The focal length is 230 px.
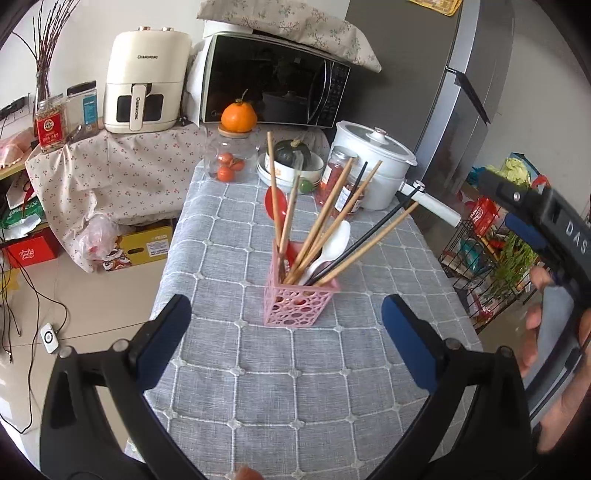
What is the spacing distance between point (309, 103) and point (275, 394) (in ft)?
2.38

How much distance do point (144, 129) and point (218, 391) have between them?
0.60m

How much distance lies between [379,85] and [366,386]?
3.038 feet

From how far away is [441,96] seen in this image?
1.653 feet

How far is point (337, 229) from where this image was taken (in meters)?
0.27

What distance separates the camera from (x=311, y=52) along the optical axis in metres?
0.49

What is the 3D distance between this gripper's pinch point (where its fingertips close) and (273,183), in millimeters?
148

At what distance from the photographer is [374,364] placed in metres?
0.27

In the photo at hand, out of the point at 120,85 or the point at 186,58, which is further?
the point at 186,58

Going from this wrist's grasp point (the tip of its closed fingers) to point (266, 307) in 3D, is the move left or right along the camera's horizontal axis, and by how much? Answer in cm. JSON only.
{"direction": "left", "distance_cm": 2.6}

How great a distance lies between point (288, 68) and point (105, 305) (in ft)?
2.86

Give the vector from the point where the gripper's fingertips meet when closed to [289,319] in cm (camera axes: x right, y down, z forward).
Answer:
(0.5, 8.1, 15.6)

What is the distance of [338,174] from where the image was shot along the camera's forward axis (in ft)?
1.60

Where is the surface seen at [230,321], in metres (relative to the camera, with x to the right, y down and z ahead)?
(-0.075, 0.121, 0.287)

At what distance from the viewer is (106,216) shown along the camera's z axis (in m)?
0.47

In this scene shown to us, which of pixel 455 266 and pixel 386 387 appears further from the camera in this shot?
pixel 455 266

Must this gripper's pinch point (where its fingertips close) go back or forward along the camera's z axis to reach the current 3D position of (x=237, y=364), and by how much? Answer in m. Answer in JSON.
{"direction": "forward", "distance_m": 0.111}

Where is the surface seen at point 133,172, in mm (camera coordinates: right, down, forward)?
(-416, -164, 508)

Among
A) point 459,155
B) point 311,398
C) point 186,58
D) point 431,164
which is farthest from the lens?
point 459,155

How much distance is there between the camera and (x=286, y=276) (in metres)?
0.29

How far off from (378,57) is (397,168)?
55.4cm

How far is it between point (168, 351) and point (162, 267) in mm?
689

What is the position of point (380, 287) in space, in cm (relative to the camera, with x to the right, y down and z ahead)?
(17.9, 10.3, 39.4)

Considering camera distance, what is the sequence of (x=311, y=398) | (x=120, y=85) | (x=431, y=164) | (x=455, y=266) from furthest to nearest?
(x=431, y=164), (x=455, y=266), (x=120, y=85), (x=311, y=398)

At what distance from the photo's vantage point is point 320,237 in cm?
28.5

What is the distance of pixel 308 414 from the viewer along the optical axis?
0.677 feet

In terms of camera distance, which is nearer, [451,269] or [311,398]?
[311,398]
